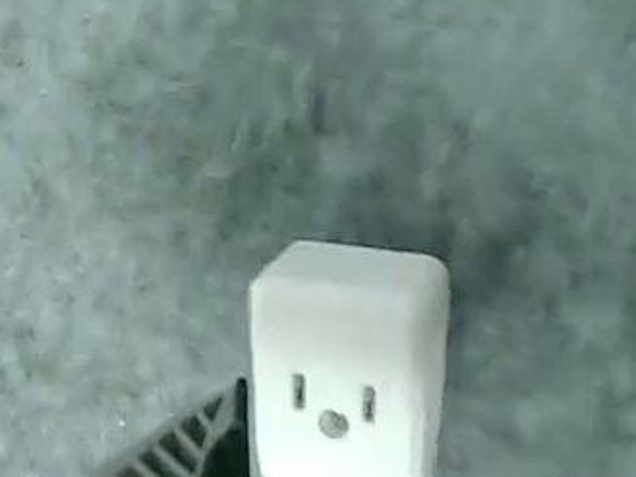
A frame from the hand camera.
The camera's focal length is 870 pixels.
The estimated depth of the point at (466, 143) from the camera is 15 centimetres.
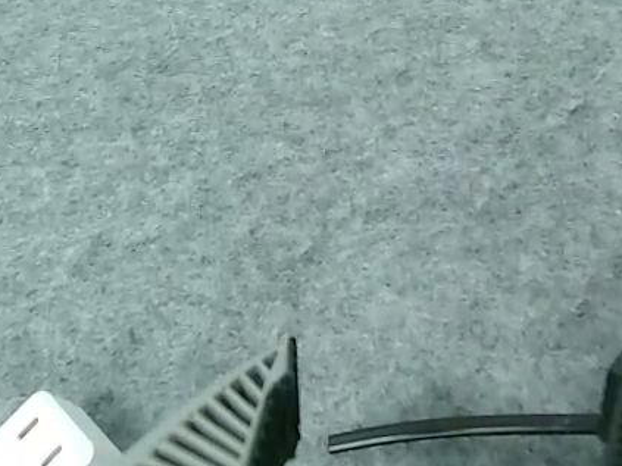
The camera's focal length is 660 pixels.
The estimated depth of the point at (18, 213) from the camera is 27 centimetres.
